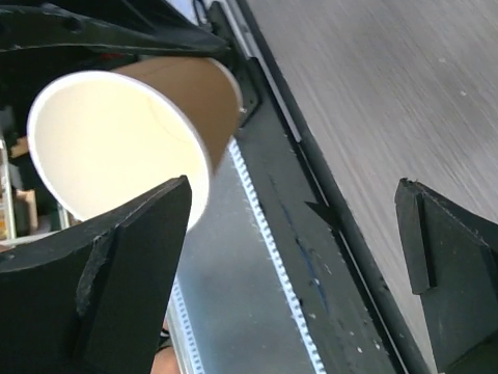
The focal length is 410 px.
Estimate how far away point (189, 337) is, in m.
0.770
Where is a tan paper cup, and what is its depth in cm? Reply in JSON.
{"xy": [111, 134], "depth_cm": 21.1}
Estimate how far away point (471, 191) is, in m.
0.329
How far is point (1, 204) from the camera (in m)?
3.355
